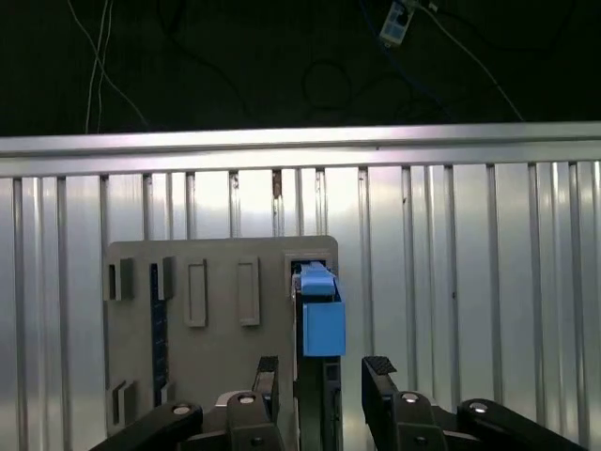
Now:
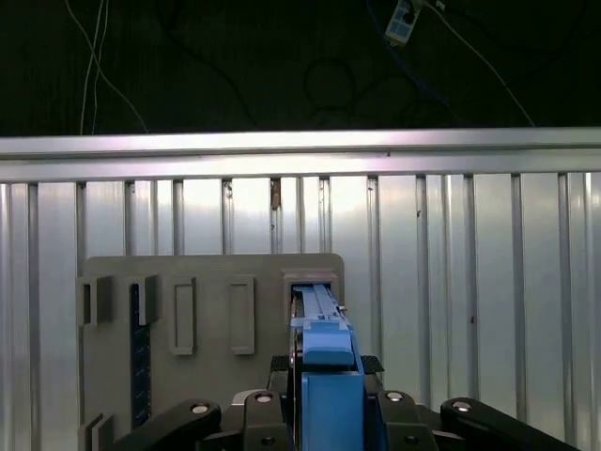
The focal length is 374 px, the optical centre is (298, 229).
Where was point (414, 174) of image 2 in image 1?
[400, 165]
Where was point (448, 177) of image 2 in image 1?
[430, 167]
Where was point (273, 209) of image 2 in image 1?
[275, 198]
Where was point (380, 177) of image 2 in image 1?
[370, 168]
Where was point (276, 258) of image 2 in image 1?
[278, 241]
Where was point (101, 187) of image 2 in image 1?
[122, 179]
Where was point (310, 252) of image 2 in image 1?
[308, 234]
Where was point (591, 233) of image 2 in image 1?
[557, 217]
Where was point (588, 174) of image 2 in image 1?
[554, 164]
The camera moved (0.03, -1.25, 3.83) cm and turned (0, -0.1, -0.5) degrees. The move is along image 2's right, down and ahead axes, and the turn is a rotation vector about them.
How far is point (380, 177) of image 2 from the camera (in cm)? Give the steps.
Match in image 1: (370, 168)
Lens distortion: small
With the camera's turn undone = (370, 168) rotated by (0, 0.1, 0.5) degrees = (371, 169)
Shift in x = 371 - 380 = -9 px, too small to triangulate
Depth by eye: about 30.5 cm
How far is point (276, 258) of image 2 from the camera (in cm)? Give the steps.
Match in image 1: (278, 241)
Lens distortion: small
With the camera's turn undone = (278, 241) rotated by (0, 0.1, 0.5) degrees = (279, 241)
Shift in y = 241 - 258 = -17 px
Pixels from centre = 241 - 229 = 12 px
Depth = (focal length * move down - pixels from centre * move ahead) / shift = (374 * (-1.25) - 12 * 3.83) / (-17) = (-467.5 - 45.96) / (-17) = -513.46 / (-17) = 30.2 cm
